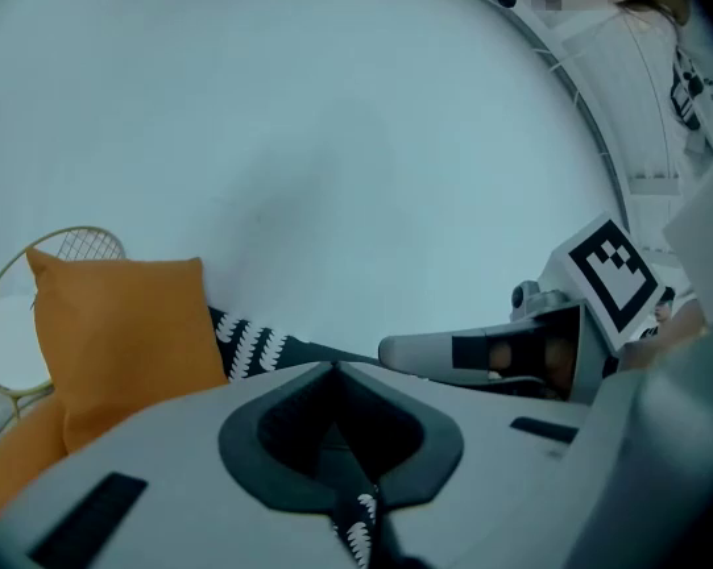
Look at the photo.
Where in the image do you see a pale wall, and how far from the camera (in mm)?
[306, 90], 400 millimetres
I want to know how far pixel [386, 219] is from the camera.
Its depth is about 559 millimetres.
